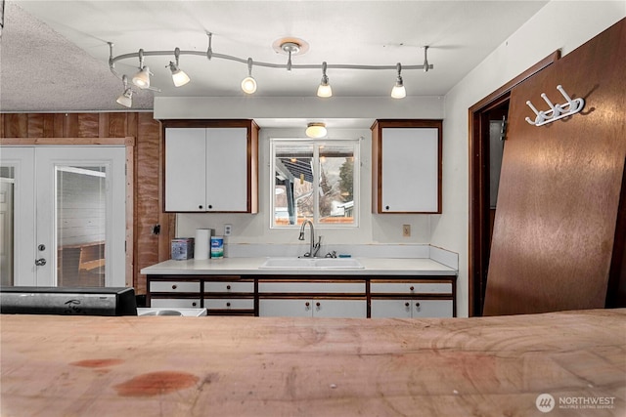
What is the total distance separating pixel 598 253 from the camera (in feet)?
3.60

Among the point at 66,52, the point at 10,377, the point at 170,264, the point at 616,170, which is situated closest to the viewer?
the point at 10,377

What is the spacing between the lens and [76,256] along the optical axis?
353 cm

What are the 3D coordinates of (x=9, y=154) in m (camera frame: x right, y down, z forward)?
(-3.07, -0.54, 3.52)

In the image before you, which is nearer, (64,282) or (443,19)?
(443,19)

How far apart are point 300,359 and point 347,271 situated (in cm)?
229

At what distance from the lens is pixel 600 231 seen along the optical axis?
1099mm

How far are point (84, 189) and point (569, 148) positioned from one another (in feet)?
13.0

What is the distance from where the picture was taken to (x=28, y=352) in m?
0.47

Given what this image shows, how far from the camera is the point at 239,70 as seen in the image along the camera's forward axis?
8.14 feet

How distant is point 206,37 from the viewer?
1.99 m

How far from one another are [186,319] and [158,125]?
336 centimetres

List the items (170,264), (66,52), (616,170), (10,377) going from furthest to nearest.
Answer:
(170,264), (66,52), (616,170), (10,377)

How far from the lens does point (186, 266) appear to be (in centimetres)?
290

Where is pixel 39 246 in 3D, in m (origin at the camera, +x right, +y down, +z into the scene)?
(-2.73, 0.38, 3.48)

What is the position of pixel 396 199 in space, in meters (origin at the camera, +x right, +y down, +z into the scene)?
(0.74, -0.08, 3.09)

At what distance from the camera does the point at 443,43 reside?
6.80 feet

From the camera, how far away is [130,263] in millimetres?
3469

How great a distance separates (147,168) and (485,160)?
3.05 meters

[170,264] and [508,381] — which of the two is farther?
[170,264]

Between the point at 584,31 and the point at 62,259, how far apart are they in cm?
438

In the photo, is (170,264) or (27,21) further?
(170,264)

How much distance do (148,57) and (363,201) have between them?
7.12ft
